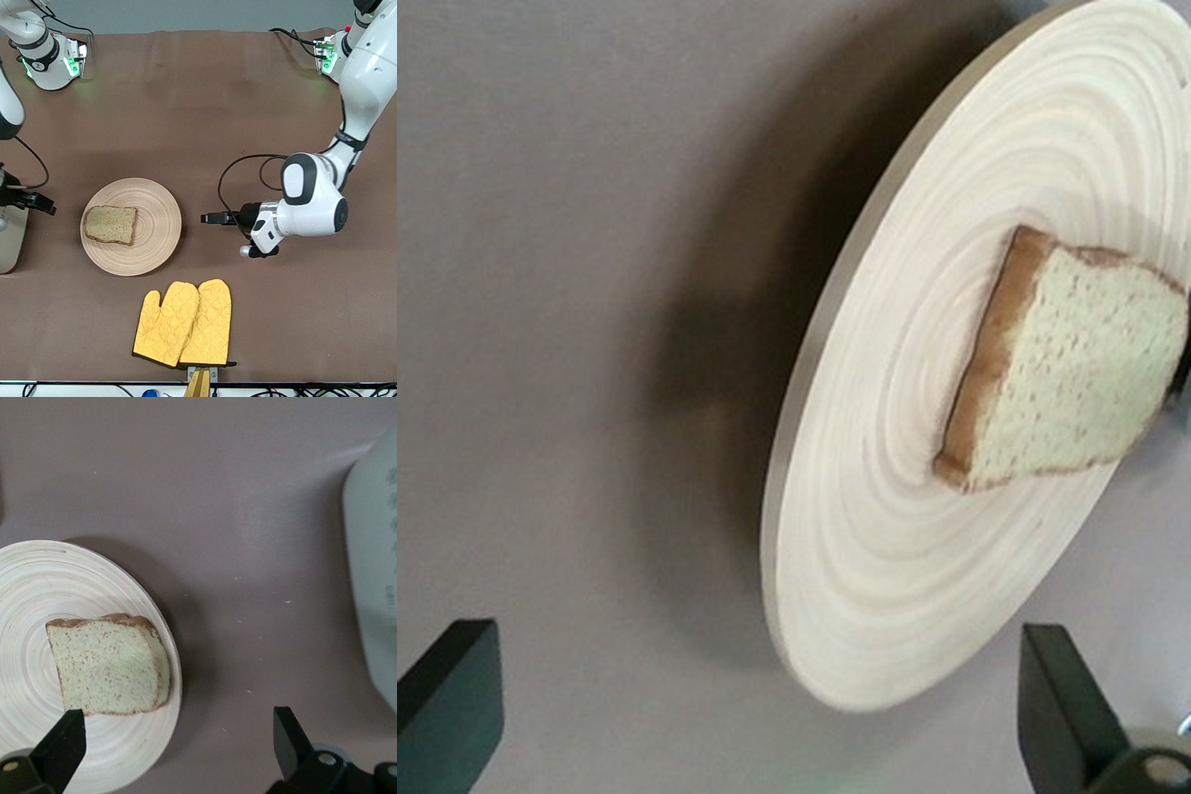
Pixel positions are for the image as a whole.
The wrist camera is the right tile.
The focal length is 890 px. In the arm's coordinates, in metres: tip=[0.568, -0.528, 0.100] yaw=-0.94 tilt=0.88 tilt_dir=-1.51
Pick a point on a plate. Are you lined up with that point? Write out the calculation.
Plate: pixel (1079, 127)
Where the gripper would land if lowered vertically: (484, 448)
Offset right in the image ≈ 0.240 m
Offset up in the image ≈ 0.037 m
Image right, in the arm's axes = (cos(yaw), sin(yaw)) = (cos(-0.94), sin(-0.94)) = (0.590, -0.808)
Image up, in the arm's axes = (-sin(yaw), cos(yaw)) = (0.808, 0.590)
Move = offset right × image right + offset up × image up = 0.240 × (0.590, -0.808) + 0.037 × (0.808, 0.590) = (0.171, -0.172) m
New position = tip + move = (0.568, -0.528) + (0.171, -0.172) = (0.739, -0.700) m
Length of the move = √(0.171² + (-0.172)²) = 0.243 m
Lined up (within 0.02 m)? 0.243 ≥ 0.02, so no
